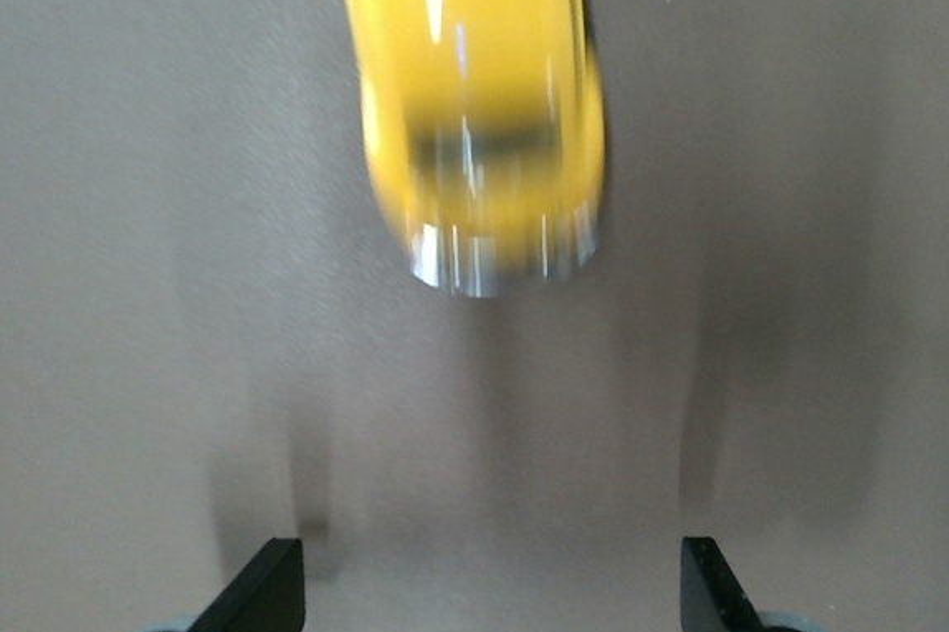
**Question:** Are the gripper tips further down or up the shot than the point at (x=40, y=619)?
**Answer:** up

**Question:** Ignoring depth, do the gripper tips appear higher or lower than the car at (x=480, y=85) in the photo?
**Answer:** lower

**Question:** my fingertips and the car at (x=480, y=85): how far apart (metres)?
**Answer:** 0.113

